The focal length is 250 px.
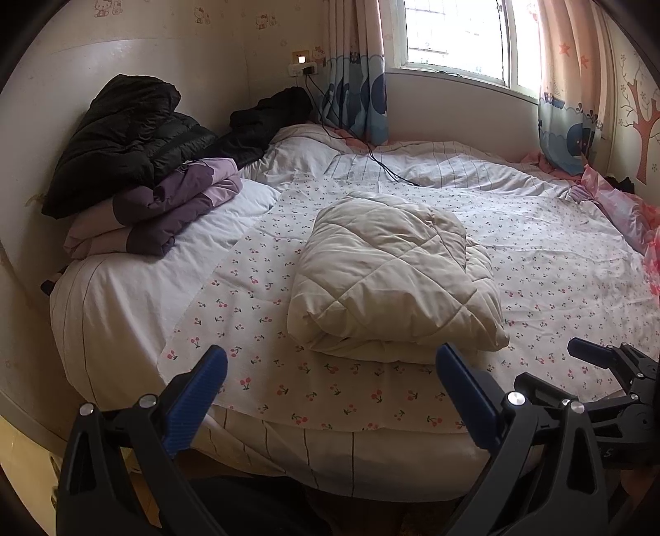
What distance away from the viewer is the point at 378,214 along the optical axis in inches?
13.83

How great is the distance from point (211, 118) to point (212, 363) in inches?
44.15

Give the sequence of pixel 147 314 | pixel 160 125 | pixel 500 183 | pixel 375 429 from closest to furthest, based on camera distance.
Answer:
1. pixel 375 429
2. pixel 147 314
3. pixel 160 125
4. pixel 500 183

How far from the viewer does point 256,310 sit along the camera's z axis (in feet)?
1.231

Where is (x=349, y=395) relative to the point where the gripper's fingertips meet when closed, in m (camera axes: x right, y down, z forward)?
(0.022, 0.099, 0.137)

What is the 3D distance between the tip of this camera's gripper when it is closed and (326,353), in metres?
0.194

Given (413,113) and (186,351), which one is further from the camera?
(413,113)

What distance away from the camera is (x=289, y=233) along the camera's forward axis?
569 mm

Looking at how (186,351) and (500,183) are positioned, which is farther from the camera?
(500,183)

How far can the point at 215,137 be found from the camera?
487 millimetres

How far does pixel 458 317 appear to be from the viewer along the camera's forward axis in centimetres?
23.5

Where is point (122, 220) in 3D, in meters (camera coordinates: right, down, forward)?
(-0.324, -0.089, 0.293)

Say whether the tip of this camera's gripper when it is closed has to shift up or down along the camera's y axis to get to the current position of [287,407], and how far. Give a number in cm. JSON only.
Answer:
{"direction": "down", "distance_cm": 11.3}

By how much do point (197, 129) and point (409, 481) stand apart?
720 millimetres

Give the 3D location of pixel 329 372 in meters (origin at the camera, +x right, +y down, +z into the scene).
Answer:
(0.000, 0.115, 0.295)

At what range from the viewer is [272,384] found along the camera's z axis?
0.920 feet

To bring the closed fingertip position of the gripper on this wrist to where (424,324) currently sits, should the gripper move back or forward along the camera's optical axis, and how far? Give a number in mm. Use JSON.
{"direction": "forward", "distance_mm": 107}

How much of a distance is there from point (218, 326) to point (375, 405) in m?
0.239

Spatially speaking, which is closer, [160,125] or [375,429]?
[375,429]

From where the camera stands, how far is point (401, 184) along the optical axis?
79.5cm

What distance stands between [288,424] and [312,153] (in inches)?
34.05

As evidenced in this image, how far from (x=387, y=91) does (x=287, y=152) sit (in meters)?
0.609

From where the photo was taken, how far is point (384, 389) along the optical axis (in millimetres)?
270

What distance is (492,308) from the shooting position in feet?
0.892

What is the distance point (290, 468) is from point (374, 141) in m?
1.190

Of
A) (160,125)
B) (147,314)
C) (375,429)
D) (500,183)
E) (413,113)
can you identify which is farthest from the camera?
(413,113)

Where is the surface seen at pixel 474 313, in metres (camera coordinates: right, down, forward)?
(0.152, 0.038, 0.236)
